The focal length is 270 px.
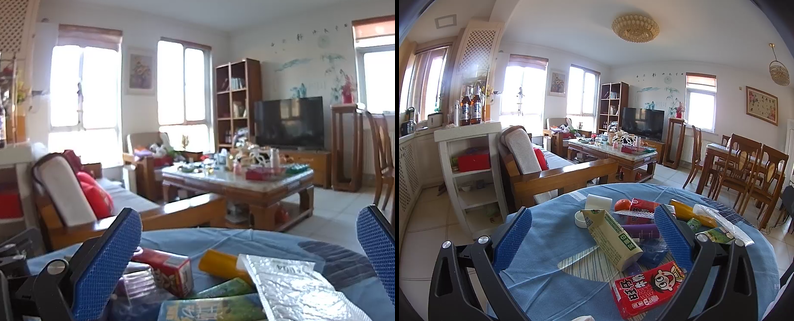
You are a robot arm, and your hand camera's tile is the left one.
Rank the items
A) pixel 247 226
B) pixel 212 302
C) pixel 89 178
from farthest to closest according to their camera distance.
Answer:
1. pixel 247 226
2. pixel 89 178
3. pixel 212 302

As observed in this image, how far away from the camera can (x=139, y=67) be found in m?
3.893

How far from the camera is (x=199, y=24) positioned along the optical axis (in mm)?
4526

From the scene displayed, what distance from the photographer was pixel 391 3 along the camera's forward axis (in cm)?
243.7

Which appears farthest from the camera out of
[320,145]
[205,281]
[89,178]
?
[320,145]

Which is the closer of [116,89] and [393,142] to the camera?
[393,142]

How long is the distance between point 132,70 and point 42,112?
4.984ft

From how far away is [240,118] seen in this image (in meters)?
4.546

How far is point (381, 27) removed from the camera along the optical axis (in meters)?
2.666

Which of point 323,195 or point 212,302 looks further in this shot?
point 323,195

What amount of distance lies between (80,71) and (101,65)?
33.7cm

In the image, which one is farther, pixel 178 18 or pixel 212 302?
pixel 178 18

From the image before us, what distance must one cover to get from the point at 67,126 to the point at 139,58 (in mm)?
1519

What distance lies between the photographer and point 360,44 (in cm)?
297.9

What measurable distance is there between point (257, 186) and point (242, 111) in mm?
2737

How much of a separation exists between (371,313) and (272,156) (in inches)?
84.38

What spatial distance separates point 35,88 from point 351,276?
11.411 ft

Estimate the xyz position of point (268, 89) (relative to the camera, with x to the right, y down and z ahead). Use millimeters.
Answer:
(1212, -1222, 4355)

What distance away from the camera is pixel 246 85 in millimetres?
4362

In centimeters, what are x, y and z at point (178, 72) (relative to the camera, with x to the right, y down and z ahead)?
(-35.3, -147.8, 437.4)

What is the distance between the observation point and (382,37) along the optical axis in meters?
2.700

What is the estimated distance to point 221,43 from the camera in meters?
4.893

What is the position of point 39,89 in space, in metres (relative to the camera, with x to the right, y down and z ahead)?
(-1.998, -0.801, 2.803)
